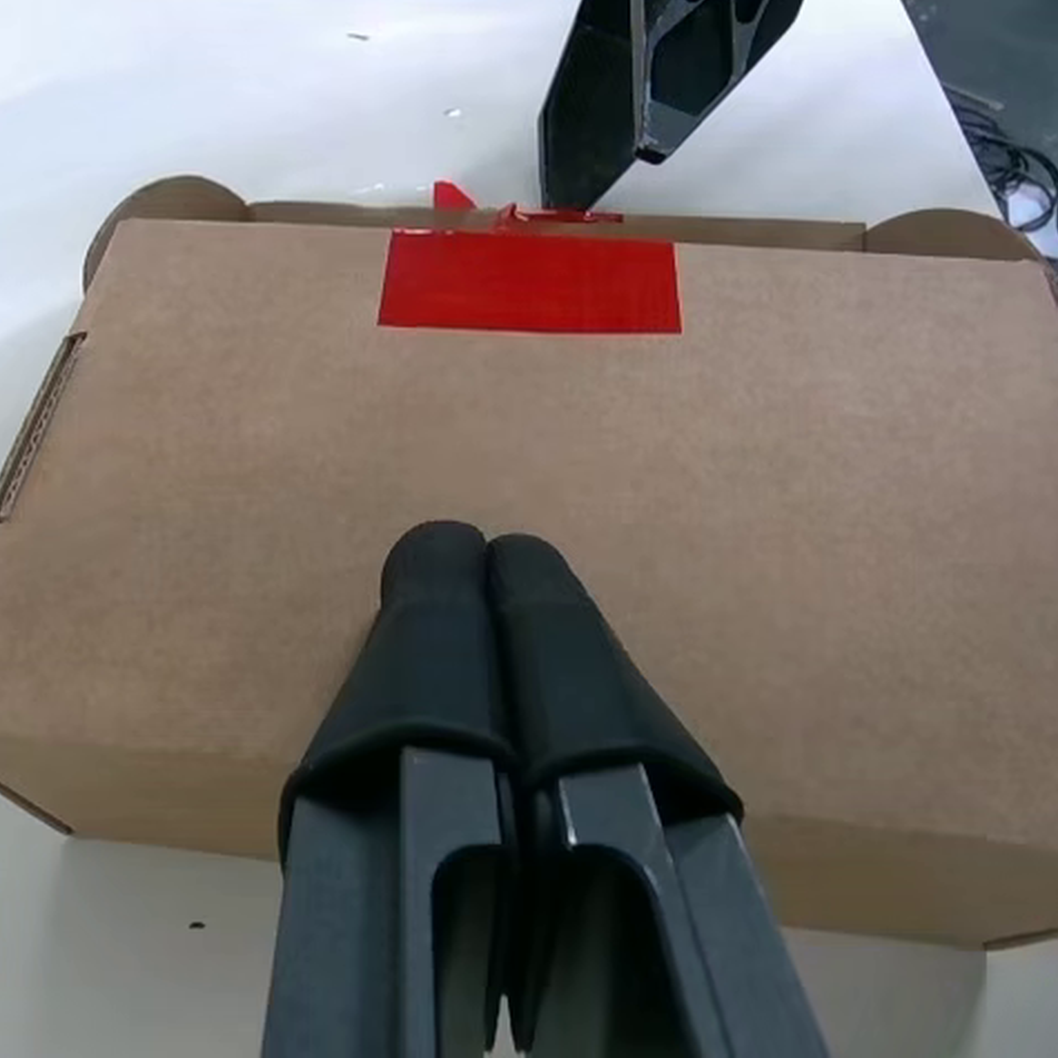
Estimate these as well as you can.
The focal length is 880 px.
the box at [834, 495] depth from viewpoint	112 mm
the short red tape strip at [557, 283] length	45 mm
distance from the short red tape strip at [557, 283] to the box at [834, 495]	51 mm
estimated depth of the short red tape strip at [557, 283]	135 mm
